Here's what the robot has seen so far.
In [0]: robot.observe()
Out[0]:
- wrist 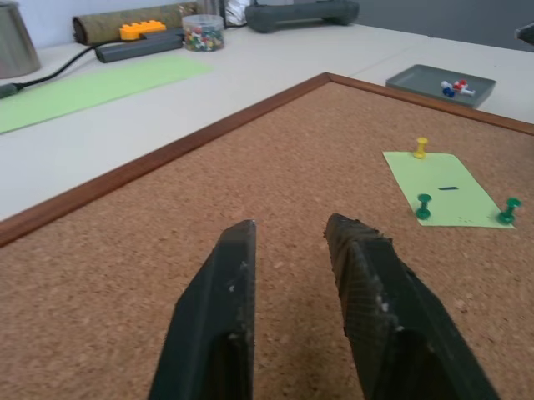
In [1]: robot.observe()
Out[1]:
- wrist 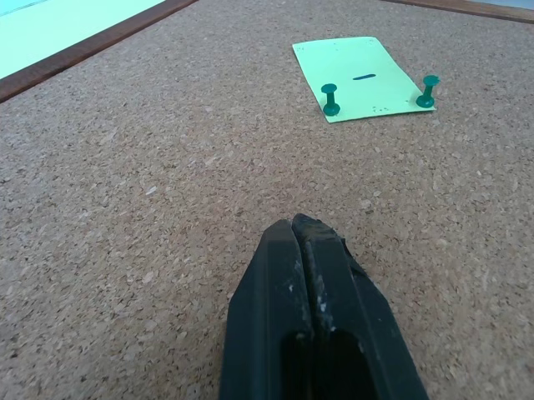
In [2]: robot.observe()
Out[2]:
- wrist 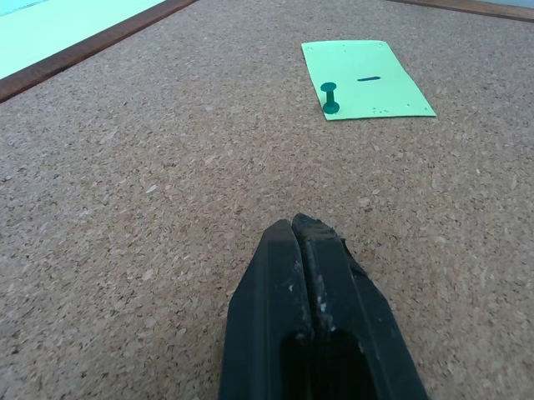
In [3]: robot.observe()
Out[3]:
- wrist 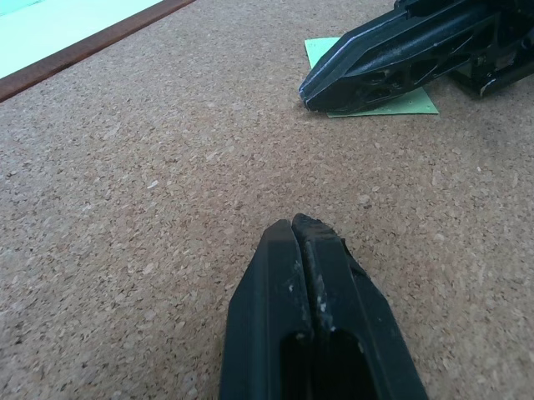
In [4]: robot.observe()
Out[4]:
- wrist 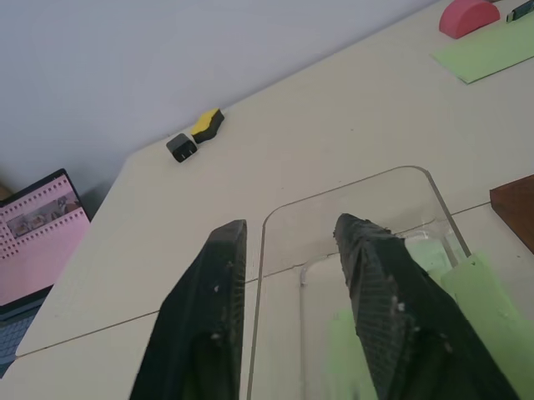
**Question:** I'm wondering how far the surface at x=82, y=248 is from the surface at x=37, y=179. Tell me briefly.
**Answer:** Roughly 39.9 cm.

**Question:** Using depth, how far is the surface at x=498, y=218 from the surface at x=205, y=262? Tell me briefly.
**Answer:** Around 24.4 cm.

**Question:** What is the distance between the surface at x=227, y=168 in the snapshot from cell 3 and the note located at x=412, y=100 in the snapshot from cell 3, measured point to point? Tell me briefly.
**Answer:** Estimated: 9.3 cm.

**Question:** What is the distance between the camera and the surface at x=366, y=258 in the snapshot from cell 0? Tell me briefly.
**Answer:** 7.9 cm, roughly.

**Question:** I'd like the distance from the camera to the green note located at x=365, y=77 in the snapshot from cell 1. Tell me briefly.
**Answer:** Roughly 17.1 cm.

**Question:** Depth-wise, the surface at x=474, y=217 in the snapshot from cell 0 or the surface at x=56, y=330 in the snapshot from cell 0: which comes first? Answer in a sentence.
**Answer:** Pretty sure it's the surface at x=56, y=330 in the snapshot from cell 0.

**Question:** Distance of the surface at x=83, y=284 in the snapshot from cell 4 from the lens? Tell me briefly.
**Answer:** Looks like 45.8 cm.

